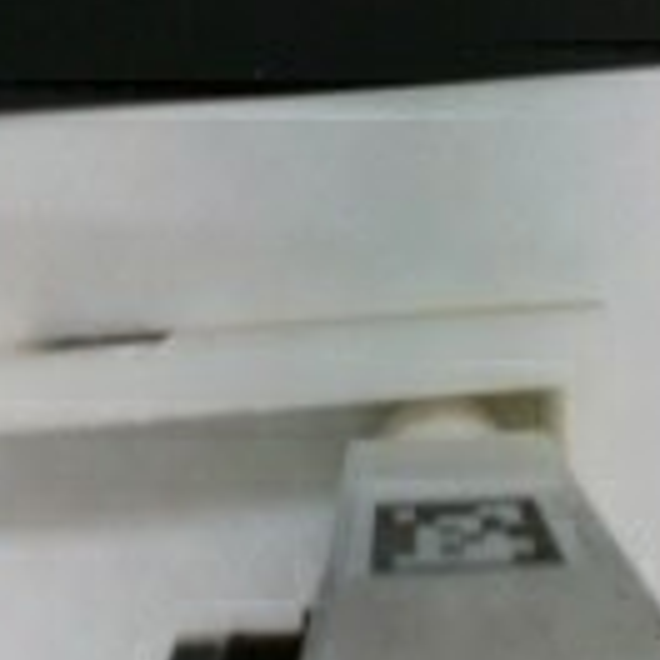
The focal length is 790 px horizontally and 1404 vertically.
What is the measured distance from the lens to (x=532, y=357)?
122mm

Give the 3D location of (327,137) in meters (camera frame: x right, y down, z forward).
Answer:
(0.000, -0.017, 0.124)

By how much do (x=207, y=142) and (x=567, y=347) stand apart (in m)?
0.06

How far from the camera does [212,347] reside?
129 millimetres

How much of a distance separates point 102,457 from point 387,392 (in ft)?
0.21

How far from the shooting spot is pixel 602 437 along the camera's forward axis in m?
0.12

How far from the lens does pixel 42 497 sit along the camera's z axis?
0.540 ft

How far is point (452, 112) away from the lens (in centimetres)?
12.1

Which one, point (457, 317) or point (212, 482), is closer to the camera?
point (457, 317)

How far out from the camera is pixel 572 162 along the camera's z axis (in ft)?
0.39

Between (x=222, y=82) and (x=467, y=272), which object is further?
(x=222, y=82)

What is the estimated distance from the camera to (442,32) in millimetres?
149

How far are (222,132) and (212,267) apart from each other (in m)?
0.01

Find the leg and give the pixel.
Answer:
(472, 597)

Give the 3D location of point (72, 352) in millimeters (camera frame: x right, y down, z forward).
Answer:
(-41, 2, 133)

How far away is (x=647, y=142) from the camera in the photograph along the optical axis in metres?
0.12

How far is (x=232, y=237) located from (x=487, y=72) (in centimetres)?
5.4
